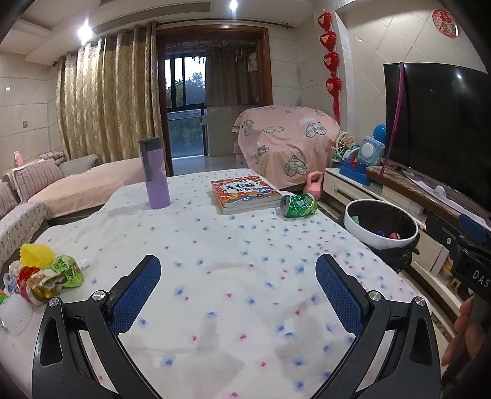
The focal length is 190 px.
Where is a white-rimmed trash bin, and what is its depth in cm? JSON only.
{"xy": [380, 244], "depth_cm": 28.5}
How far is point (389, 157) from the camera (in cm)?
97.4
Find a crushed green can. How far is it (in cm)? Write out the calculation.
Location: (298, 206)
Edge pixels: (280, 207), (317, 204)
Span in the image = sqrt((317 - 280)^2 + (207 - 204)^2) = 37 px
Physical span ≈ 9.2 cm
Depth = focal length * physical span / span in the image = 190 * 9.2 / 37 = 47.2 cm
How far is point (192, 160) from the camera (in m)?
3.654
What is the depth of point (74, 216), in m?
1.182
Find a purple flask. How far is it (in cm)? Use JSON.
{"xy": [154, 173], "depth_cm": 46.4}
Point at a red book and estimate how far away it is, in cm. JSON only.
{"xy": [245, 192], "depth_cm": 52.2}
